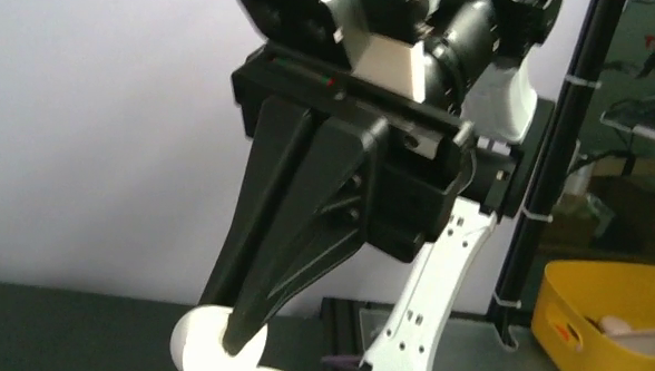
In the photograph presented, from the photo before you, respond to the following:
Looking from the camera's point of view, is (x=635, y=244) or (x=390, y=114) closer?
(x=390, y=114)

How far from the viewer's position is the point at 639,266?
0.830 meters

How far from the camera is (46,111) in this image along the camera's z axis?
2.213 ft

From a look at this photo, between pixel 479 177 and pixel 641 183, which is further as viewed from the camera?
pixel 641 183

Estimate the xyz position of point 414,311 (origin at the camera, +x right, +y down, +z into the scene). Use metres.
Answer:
(0.084, 0.121, 0.474)

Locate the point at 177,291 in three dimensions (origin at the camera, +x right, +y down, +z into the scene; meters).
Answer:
(-0.248, 0.175, 0.801)

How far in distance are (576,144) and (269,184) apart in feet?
2.078

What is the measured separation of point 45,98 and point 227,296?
0.626m

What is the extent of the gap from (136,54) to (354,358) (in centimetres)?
51.9

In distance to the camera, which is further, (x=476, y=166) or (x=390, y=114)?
(x=476, y=166)

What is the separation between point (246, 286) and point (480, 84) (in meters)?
0.255

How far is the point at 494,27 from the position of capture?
25.1 centimetres

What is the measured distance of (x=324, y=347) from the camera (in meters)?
0.722

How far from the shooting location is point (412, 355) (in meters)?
0.462

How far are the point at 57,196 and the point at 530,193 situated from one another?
720mm

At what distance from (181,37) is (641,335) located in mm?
868

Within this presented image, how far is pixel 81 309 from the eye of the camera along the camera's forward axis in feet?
2.329

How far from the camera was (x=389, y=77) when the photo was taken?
17.4 cm

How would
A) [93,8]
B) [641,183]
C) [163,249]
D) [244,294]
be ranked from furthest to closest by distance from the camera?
[641,183]
[163,249]
[93,8]
[244,294]

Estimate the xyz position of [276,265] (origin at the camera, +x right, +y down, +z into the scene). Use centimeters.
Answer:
(-1.9, 2.9, 17.7)

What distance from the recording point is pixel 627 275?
32.66 inches

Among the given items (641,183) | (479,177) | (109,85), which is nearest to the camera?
(479,177)

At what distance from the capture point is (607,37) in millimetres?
628
